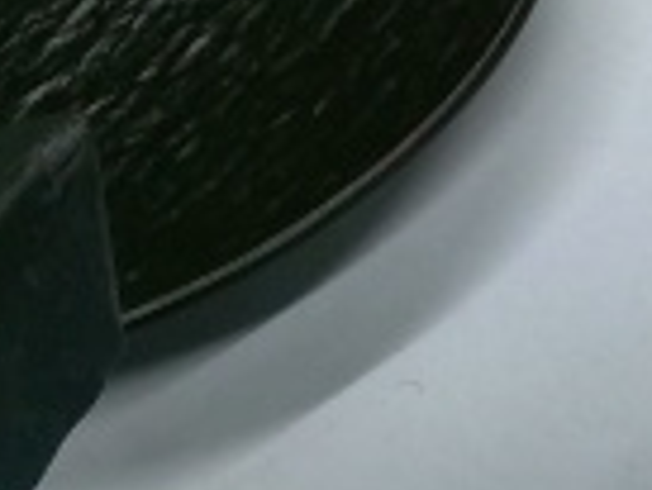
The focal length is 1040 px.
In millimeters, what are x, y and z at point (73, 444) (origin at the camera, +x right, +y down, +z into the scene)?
(-36, 29, 158)

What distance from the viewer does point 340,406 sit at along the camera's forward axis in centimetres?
15.1

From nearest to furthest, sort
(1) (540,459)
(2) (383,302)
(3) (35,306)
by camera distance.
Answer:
1. (3) (35,306)
2. (1) (540,459)
3. (2) (383,302)

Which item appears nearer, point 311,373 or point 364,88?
point 311,373

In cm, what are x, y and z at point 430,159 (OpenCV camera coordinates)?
(1.8, -1.5, 17.7)

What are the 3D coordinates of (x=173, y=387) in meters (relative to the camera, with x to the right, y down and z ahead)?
(-0.022, 0.021, 0.160)

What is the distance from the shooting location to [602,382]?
14.4 centimetres

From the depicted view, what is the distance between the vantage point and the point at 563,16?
19.3 centimetres

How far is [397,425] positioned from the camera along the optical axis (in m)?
0.147

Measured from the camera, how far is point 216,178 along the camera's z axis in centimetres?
17.4

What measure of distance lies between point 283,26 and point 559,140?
58 mm

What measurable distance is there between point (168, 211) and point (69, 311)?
3.15 inches

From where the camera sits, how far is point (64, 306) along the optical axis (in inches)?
3.59

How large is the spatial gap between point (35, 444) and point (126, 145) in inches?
4.11

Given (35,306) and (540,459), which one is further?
(540,459)

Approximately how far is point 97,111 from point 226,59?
0.025 m

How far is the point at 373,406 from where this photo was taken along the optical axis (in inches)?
5.91

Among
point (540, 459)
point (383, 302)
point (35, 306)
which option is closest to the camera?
point (35, 306)

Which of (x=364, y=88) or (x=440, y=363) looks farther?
(x=364, y=88)

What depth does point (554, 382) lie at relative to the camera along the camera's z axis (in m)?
0.146

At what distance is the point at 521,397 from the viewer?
146 mm

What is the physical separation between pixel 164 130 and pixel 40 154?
0.314 feet
